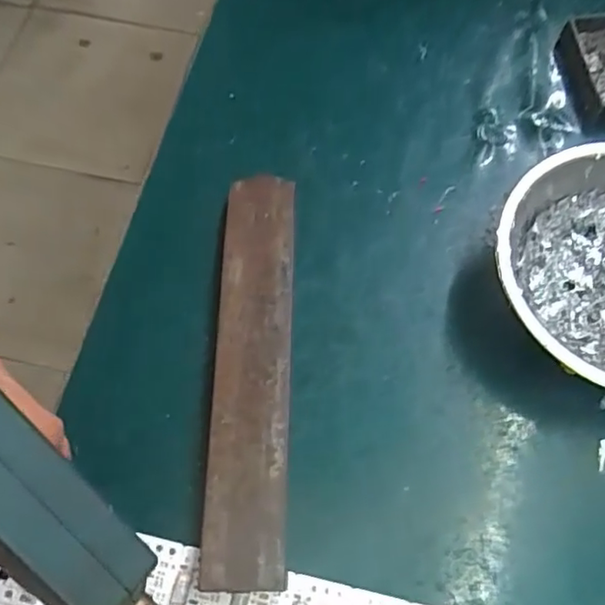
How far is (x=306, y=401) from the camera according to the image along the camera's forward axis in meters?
0.283

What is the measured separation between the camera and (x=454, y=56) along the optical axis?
36.7 cm

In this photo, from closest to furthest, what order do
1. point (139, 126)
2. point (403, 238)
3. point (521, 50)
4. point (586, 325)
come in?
1. point (586, 325)
2. point (403, 238)
3. point (521, 50)
4. point (139, 126)

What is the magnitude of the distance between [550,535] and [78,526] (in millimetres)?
200

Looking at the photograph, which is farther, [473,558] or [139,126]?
[139,126]

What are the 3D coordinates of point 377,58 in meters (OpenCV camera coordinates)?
(0.047, -0.150, 0.378)

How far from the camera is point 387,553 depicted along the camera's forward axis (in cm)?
25.0

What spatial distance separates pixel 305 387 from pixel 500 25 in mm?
264

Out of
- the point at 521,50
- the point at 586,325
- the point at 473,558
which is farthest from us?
the point at 521,50

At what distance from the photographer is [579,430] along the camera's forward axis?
27.0 cm

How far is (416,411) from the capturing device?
278mm

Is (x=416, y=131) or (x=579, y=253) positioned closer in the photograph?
(x=579, y=253)

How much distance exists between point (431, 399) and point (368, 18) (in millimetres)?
251

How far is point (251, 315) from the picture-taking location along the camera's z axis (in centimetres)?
28.3

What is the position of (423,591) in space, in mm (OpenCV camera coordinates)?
(52, 126, 243)

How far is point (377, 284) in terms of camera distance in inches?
12.08

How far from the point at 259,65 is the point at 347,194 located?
0.104 meters

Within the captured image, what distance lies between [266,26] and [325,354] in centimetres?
21.8

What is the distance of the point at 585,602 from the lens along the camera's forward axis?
0.241 meters

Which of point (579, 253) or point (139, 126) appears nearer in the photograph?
point (579, 253)

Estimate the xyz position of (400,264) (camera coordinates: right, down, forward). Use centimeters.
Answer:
(5.2, -2.0, 31.1)

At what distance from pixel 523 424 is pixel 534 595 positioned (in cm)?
7.6

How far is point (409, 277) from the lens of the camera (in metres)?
0.307
